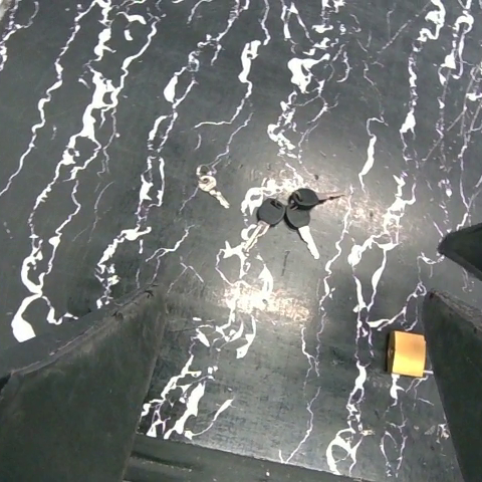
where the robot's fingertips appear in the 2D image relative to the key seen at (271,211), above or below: Below.
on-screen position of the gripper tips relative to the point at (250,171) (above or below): Below.
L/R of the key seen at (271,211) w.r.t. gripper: Left.
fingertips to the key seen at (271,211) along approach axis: 7.4 inches.
